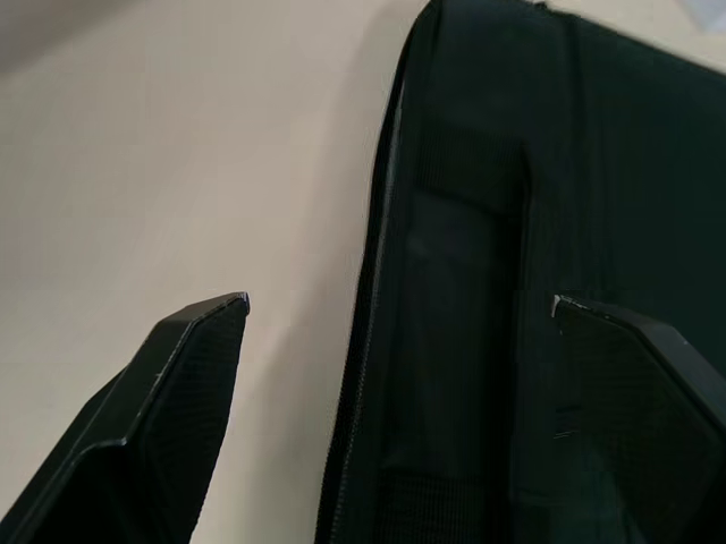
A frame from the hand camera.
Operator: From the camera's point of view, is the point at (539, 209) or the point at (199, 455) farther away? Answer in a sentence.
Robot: Of the point at (199, 455) and the point at (539, 209), the one with the larger depth is the point at (539, 209).
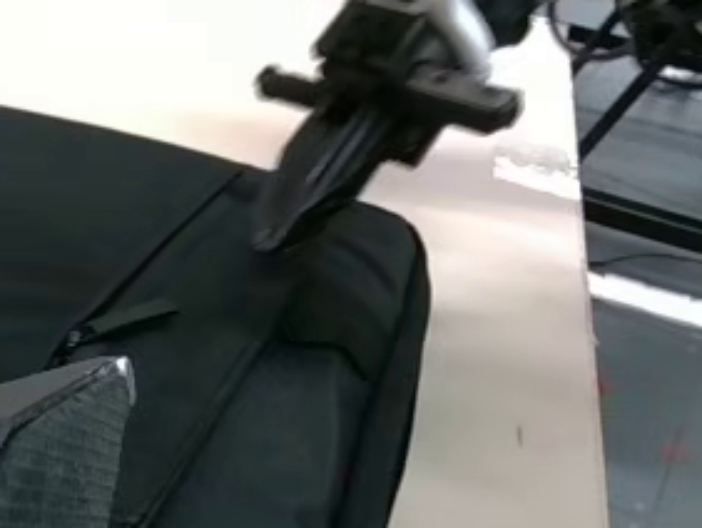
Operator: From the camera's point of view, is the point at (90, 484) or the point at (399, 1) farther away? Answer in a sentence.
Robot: Of the point at (399, 1) and the point at (90, 484), the one with the larger depth is the point at (399, 1).
